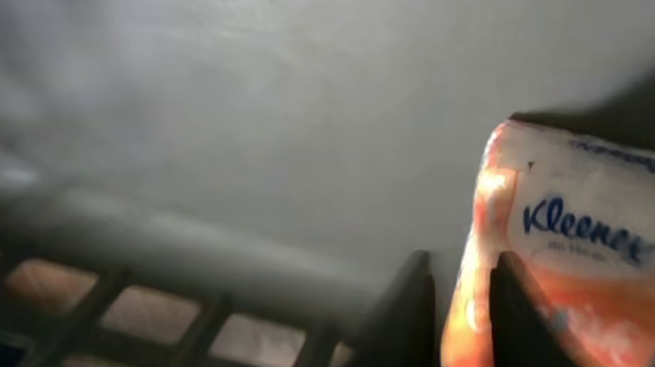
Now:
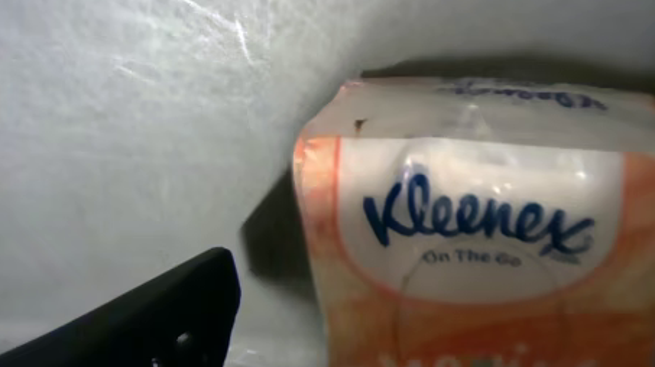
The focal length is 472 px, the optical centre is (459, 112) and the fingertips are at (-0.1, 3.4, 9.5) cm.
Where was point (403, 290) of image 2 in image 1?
[530, 259]
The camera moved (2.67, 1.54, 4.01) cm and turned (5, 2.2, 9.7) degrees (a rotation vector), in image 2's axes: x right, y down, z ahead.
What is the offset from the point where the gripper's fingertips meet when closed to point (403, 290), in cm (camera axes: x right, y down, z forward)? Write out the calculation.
Same point in image 1: (530, 259)
Lens distortion: small
With the camera's turn undone = (530, 259) rotated by (-5, -2.2, -9.7) degrees = (541, 291)
Parallax in x = 541 - 403 = 138 px
Pixels from centre = 541 - 459 = 82 px
Depth = (focal length * move right - pixels from centre * move ahead) / parallax = (472 * 2.67 - 82 * 4.01) / 138 = (1260.24 - 328.82) / 138 = 931.42 / 138 = 6.7 cm
Right of the camera = (x - centre x) * depth / focal length = (403 - 459) * 6.7 / 472 = -0.8 cm
Down from the camera = (y - centre y) * depth / focal length = (290 - 112) * 6.7 / 472 = 2.5 cm
Offset = (right, down, depth) - fingertips = (-0.8, 2.5, 6.7) - (-0.1, 3.4, 9.5) = (-0.7, -0.9, -2.8) cm
Would closing now pinch that exact spot? no
